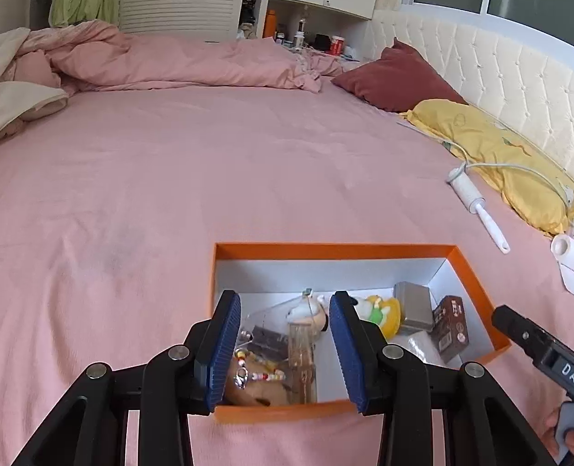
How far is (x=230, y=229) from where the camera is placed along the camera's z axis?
0.318 m

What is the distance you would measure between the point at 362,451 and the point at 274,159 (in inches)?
16.75

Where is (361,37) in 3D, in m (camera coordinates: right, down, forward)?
(0.467, -1.207, 1.391)

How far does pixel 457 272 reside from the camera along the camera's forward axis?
252 millimetres

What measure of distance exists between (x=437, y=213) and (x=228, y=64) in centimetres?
75.8

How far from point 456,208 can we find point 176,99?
2.341 feet

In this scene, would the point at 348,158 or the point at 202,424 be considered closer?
the point at 202,424

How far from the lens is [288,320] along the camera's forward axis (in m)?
0.221

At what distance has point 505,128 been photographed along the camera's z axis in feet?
2.354

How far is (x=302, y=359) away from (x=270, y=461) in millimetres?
82

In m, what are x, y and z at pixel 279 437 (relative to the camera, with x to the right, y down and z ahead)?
(-0.004, 0.147, 0.163)

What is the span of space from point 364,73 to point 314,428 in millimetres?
1038

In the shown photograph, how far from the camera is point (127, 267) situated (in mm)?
248

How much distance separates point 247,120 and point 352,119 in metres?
0.301

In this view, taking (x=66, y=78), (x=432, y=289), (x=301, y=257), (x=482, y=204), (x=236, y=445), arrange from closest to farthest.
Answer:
1. (x=236, y=445)
2. (x=301, y=257)
3. (x=432, y=289)
4. (x=482, y=204)
5. (x=66, y=78)

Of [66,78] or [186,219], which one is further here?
[66,78]

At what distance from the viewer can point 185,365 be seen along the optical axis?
6.7 centimetres

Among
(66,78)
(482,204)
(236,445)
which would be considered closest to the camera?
(236,445)

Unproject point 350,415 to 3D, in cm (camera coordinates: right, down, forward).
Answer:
(5.0, 14.2, 18.3)

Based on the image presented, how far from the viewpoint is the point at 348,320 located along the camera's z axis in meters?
0.090

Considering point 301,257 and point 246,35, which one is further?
point 246,35

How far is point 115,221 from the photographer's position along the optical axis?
29.0 cm

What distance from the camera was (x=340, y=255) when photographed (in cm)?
24.2
